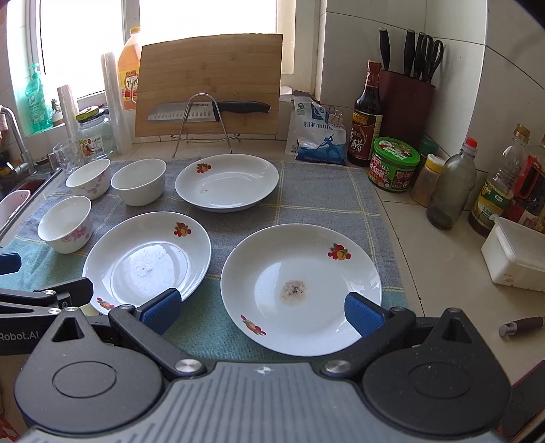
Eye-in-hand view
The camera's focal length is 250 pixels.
Q1. Estimate, in the real 3D scene, the distance from the spot at pixel (232, 25) to the spot at pixel (408, 227).
A1. Roughly 0.706 metres.

Q2. What is the distance between the camera and the spot at pixel (408, 227)?
A2. Roughly 0.398 metres.

Q3. What is the distance between the camera and the spot at pixel (232, 25)?
A3. Roughly 0.559 metres.

Q4. is the spot at pixel (261, 58) closer than 1 metre to the camera
Return a boolean.
A4. True

Q5. Find the distance between the spot at pixel (108, 241) and the camera.
A5. Roughly 0.329 metres.

Q6. I'm trying to tell which is farther from the camera, the spot at pixel (249, 313) or the spot at pixel (218, 78).
A6. The spot at pixel (218, 78).

